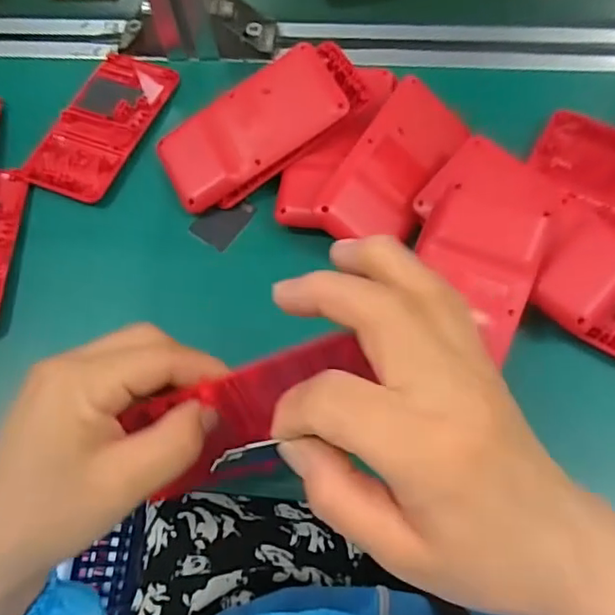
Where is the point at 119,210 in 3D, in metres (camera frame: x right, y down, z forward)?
(-0.124, -0.064, 0.375)

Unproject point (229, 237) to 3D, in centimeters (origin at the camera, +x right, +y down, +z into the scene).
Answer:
(-5.0, -4.5, 36.3)

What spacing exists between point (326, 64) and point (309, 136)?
49 mm

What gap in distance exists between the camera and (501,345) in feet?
0.98

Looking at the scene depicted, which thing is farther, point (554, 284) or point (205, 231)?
point (205, 231)

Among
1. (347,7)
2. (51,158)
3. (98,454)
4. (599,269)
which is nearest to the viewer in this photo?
(98,454)

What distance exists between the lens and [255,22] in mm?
420

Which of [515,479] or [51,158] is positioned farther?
[51,158]

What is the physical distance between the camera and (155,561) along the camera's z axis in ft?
1.61

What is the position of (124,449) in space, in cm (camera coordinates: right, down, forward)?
(-6.4, 5.0, 20.0)

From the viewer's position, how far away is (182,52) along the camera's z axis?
0.42 meters

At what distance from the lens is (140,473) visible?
0.20 m

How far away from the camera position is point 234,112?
0.36 metres

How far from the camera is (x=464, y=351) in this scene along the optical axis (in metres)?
0.18

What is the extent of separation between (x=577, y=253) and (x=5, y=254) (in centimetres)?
34.7

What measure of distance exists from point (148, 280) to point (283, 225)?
0.306 feet

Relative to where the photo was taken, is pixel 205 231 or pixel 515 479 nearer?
pixel 515 479

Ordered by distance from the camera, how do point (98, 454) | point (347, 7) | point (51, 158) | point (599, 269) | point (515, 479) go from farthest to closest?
point (347, 7) > point (51, 158) > point (599, 269) > point (98, 454) > point (515, 479)

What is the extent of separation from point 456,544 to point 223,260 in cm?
24.2

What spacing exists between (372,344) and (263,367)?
6.5 centimetres

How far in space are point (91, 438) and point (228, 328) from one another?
0.17 m

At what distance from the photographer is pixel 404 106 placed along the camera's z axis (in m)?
0.35

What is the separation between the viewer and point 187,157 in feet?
1.19
